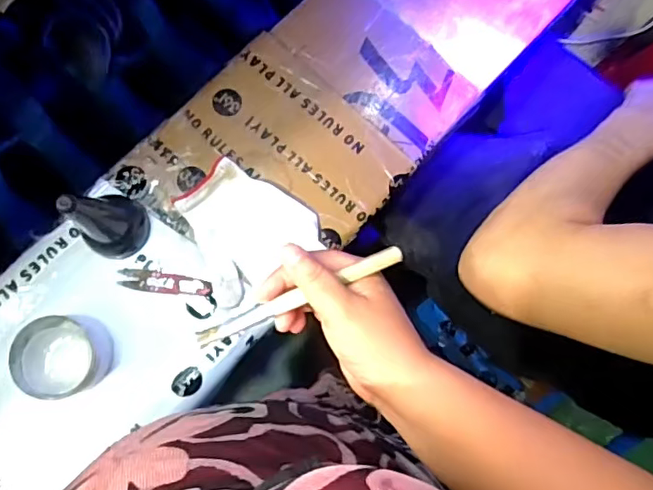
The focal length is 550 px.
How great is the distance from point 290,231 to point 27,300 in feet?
0.972

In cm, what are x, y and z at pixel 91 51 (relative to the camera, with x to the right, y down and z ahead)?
(-28.4, -23.5, 67.2)

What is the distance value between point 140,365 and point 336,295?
351mm

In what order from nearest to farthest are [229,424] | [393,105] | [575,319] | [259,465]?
1. [259,465]
2. [229,424]
3. [575,319]
4. [393,105]

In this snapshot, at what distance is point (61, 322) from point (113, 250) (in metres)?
0.091

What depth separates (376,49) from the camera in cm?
68.0

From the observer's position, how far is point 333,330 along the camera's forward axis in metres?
0.343

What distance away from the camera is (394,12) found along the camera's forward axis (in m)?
0.689

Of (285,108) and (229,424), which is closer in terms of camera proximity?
(229,424)

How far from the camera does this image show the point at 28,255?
0.611m

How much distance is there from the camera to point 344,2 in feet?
2.248

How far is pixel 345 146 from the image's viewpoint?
2.150ft

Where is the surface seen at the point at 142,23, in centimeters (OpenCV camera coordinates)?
(-23.7, -28.4, 71.3)

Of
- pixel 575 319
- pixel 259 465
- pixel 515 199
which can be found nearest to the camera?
pixel 259 465

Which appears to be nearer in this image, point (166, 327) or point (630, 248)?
point (630, 248)

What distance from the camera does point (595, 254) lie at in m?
0.408

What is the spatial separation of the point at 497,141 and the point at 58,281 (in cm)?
61.5

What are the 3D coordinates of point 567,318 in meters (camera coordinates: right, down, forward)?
(0.186, 0.057, 0.428)

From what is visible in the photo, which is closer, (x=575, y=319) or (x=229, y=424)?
(x=229, y=424)

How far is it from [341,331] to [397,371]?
0.140ft

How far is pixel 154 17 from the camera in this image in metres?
0.724

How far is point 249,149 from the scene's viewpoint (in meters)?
0.649

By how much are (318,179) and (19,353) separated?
361 mm
